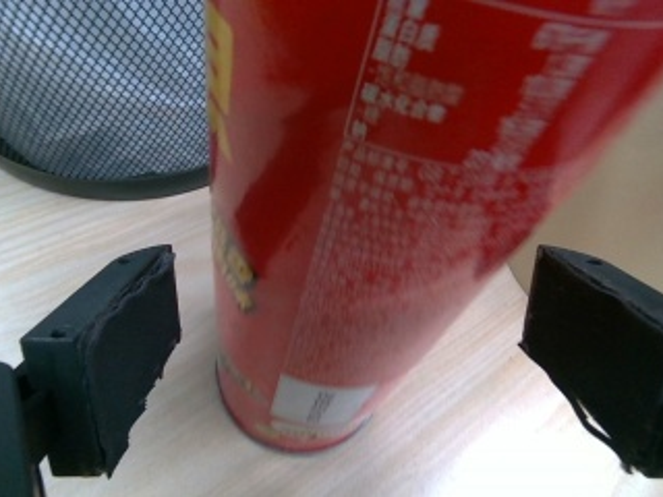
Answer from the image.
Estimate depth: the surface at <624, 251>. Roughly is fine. Approx. 18 cm
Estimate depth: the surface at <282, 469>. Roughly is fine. Approx. 17 cm
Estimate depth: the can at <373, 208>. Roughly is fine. Approx. 7 cm
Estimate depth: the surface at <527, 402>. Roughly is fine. Approx. 20 cm
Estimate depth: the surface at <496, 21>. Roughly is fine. Approx. 5 cm
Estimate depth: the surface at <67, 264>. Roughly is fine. Approx. 20 cm
